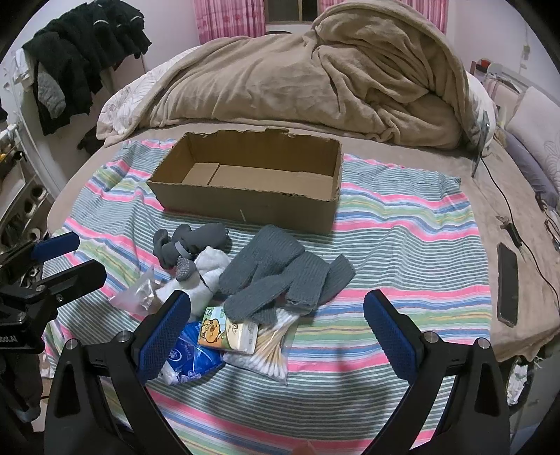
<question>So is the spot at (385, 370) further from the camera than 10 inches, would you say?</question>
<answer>No.</answer>
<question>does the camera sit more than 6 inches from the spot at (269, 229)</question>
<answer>Yes.</answer>
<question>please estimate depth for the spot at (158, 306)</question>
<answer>8.0 inches.</answer>
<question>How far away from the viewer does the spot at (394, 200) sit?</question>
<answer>12.3 inches.</answer>
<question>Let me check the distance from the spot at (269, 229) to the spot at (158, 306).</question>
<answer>6.1 inches.</answer>
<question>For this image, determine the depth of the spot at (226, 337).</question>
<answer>7.0 inches.</answer>
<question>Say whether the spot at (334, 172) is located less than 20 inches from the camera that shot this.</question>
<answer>Yes.</answer>
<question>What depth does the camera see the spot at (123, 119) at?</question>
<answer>22.0 inches.</answer>
